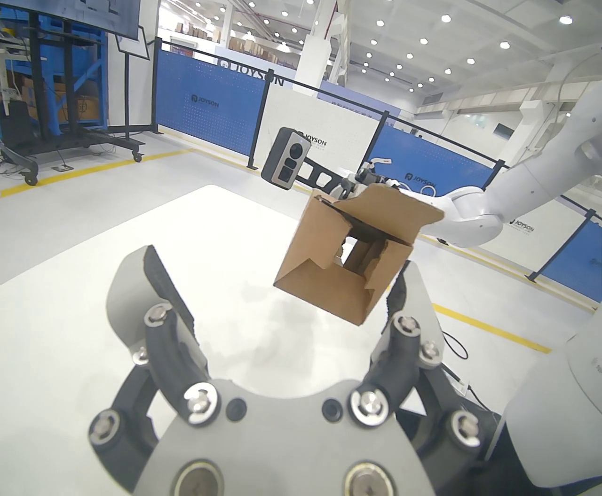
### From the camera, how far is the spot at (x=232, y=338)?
The estimated depth of the spot at (x=232, y=338) from the camera is 344 millimeters.

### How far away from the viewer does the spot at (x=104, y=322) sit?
In this image, the depth of the spot at (x=104, y=322) is roughly 293 millimeters.

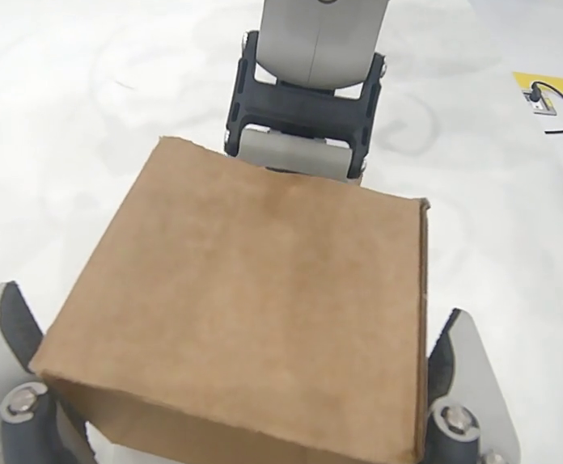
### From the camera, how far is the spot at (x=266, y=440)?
The estimated depth of the spot at (x=266, y=440) from the camera is 78 millimeters.

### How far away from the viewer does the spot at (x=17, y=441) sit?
In this image, the depth of the spot at (x=17, y=441) is roughly 64 millimeters.

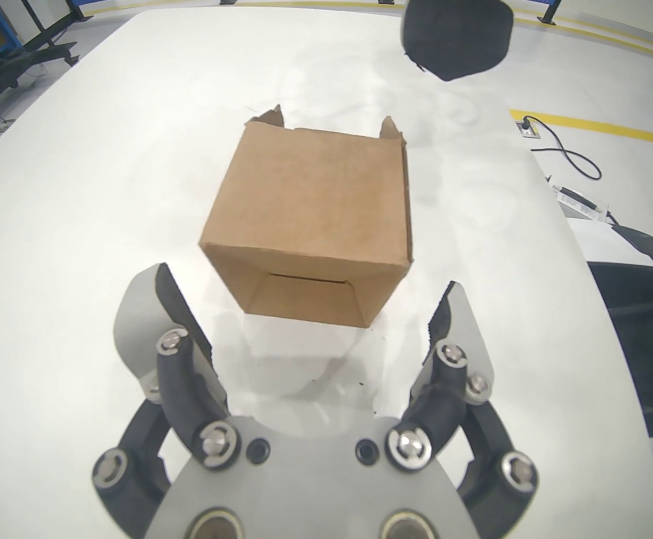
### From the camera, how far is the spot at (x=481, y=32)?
The estimated depth of the spot at (x=481, y=32) from the camera is 127 millimeters.

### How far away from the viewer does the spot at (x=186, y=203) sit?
In this image, the depth of the spot at (x=186, y=203) is roughly 205 millimeters.

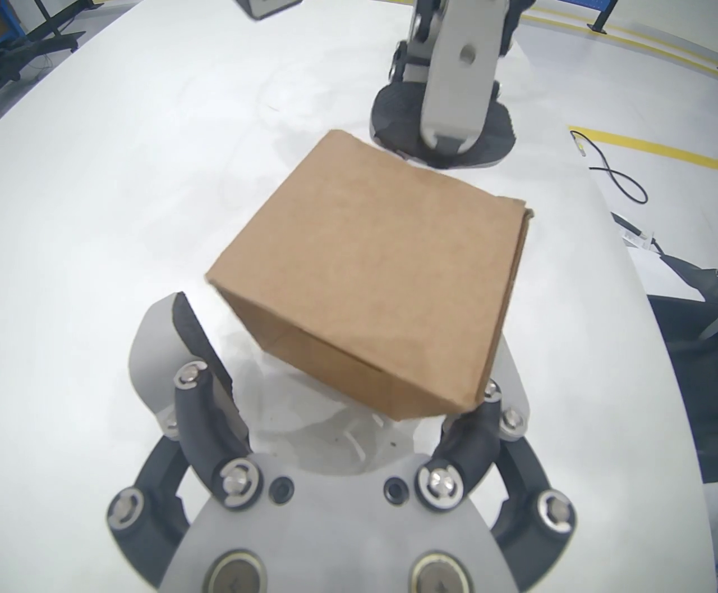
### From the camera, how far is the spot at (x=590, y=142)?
The estimated depth of the spot at (x=590, y=142) from the camera is 1209 millimeters.

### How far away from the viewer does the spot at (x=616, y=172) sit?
In this image, the depth of the spot at (x=616, y=172) is roughly 1119 millimeters.

